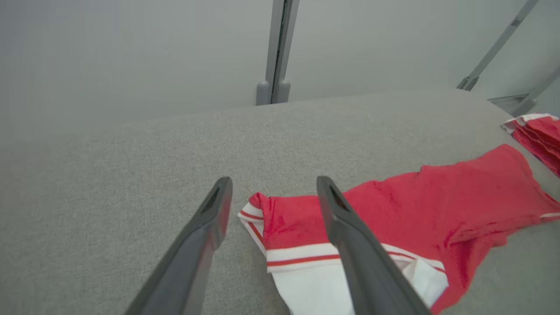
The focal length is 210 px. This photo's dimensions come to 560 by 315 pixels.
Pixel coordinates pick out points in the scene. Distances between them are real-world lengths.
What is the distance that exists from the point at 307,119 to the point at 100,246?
30.4 centimetres

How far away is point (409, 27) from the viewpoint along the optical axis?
2.221ft

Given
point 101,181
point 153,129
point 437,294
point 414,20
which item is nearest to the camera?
point 437,294

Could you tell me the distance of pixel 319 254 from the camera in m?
0.177

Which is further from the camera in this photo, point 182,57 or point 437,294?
point 182,57

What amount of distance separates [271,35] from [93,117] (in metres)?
0.518

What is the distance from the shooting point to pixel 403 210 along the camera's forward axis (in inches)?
8.38

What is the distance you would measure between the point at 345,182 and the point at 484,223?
145mm

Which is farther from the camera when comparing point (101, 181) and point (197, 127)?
point (197, 127)

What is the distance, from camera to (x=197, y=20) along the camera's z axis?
18.68 inches

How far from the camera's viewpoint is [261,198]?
7.27 inches

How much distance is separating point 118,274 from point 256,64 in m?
0.580

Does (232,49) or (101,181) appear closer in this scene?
(101,181)

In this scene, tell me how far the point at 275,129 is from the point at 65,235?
263 millimetres

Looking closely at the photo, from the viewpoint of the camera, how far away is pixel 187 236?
72 mm

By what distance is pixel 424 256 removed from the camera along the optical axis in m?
0.184

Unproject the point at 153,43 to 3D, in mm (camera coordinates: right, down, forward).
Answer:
(-291, -282, 475)

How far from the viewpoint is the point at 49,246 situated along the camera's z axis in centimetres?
18.0

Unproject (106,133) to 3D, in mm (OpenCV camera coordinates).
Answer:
(-239, -46, 287)

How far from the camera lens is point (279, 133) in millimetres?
317

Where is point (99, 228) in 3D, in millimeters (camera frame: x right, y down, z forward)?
(-170, 57, 195)

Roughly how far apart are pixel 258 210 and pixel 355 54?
2.272 feet

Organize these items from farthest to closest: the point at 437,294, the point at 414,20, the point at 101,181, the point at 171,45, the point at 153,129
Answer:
the point at 414,20, the point at 171,45, the point at 153,129, the point at 101,181, the point at 437,294
